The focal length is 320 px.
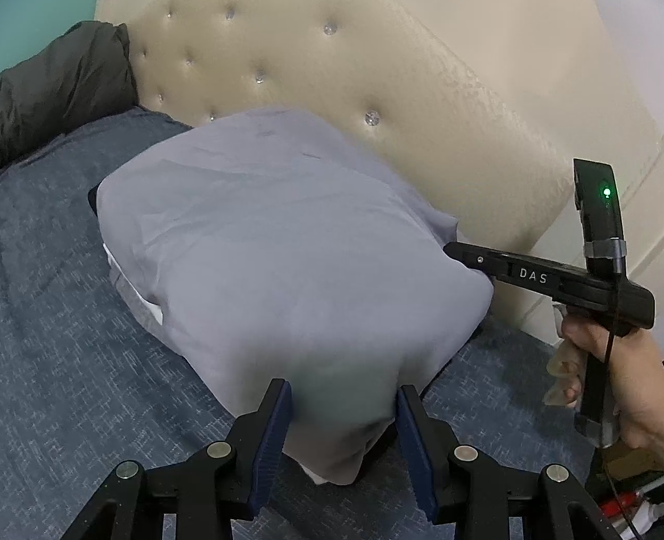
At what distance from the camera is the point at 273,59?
0.371 meters

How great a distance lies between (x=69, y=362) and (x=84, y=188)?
302mm

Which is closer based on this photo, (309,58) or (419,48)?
(419,48)

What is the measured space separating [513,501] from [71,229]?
0.485 meters

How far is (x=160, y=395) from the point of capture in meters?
0.215

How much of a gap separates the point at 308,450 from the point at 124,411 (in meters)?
0.174

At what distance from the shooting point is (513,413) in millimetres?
254

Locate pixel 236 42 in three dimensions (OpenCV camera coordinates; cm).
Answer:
(-14.3, -34.8, 37.9)

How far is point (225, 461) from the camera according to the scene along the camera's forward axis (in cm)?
6.4

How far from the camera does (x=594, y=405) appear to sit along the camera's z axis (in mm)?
160

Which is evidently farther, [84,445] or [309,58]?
[309,58]

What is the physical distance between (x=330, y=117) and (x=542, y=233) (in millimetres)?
293

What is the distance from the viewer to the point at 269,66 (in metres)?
0.379

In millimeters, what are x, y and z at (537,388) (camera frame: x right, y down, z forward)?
(224, 122, 279)

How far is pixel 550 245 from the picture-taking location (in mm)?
315

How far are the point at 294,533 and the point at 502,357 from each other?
26.6 cm

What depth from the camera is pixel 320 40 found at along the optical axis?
32.6 cm

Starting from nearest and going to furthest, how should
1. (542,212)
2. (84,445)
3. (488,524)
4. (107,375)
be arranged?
(488,524), (84,445), (107,375), (542,212)

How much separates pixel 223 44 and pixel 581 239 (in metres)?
0.564

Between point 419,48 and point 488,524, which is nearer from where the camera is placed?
point 488,524

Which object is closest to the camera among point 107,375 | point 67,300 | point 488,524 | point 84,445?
point 488,524

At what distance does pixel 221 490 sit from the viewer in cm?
5.7

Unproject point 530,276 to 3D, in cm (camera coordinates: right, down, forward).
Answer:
(12.0, 0.1, 16.8)
